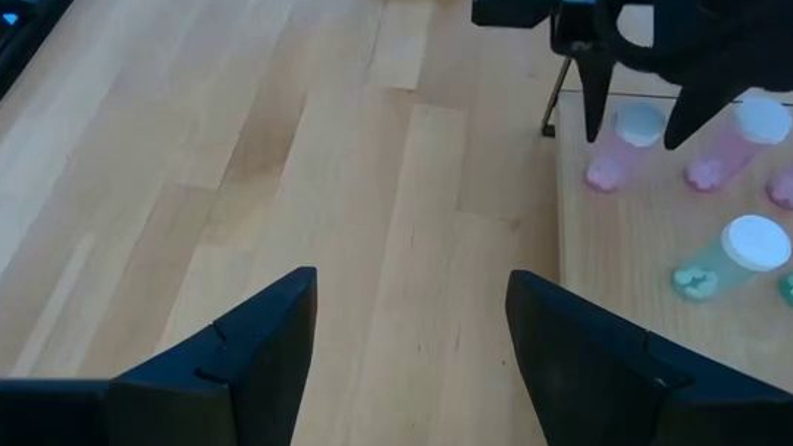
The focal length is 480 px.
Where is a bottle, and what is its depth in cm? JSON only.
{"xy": [757, 126], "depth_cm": 25.0}
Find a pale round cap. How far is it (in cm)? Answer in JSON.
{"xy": [639, 118], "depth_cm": 25.7}
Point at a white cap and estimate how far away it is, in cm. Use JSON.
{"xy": [757, 242], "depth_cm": 22.0}
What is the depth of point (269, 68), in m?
0.442
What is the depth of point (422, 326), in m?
0.320
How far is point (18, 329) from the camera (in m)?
0.335
